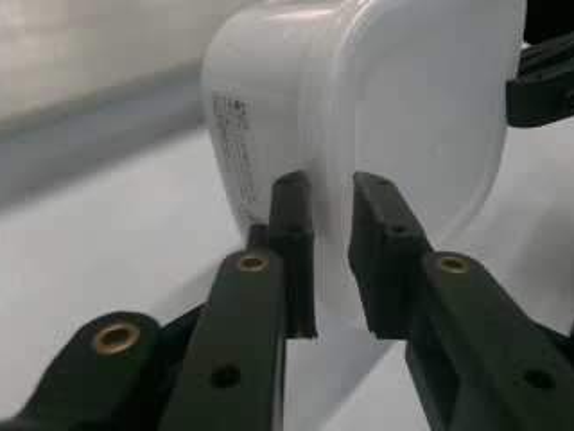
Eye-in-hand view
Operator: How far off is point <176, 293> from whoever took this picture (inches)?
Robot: Looks like 7.5 inches.
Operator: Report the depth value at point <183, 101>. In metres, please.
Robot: About 0.264 metres.
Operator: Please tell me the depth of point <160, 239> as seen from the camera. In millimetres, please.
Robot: Somewhere near 204 millimetres.
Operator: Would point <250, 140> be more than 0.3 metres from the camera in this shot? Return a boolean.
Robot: false
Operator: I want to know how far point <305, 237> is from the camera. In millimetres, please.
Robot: It's 82 millimetres away.
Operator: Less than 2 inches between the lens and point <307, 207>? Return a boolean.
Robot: false
